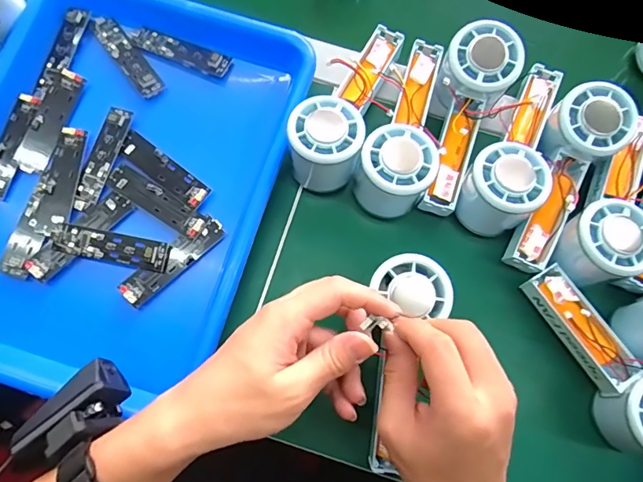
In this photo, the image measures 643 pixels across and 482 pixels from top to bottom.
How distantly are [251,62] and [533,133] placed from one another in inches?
9.79

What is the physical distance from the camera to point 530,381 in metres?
0.396

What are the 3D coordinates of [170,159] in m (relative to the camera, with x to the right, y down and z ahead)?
(-0.126, -0.068, 0.391)

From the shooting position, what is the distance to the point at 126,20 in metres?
0.427

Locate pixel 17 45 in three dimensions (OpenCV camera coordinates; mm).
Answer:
(-258, -166, 396)

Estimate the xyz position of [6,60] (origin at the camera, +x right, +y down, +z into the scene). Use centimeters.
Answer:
(-26.4, -15.1, 39.1)

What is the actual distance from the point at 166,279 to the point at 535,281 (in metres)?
0.288

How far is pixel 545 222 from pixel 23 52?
458 millimetres

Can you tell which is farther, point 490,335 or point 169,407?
point 490,335

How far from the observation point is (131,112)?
39.9 centimetres

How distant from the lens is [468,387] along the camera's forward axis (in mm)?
254

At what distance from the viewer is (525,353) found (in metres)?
0.391

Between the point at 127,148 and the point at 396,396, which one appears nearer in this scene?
the point at 396,396

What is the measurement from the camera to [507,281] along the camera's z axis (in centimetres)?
38.8

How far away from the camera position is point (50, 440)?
0.288m

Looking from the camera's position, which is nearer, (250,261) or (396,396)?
(396,396)

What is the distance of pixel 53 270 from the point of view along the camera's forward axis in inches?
14.59

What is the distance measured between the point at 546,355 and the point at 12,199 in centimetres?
45.8

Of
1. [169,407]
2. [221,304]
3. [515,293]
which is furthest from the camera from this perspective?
[515,293]

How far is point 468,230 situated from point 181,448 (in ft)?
0.883

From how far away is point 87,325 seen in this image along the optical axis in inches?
14.21

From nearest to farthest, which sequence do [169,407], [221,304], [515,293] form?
[169,407], [221,304], [515,293]

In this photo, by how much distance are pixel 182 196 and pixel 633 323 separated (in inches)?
14.29
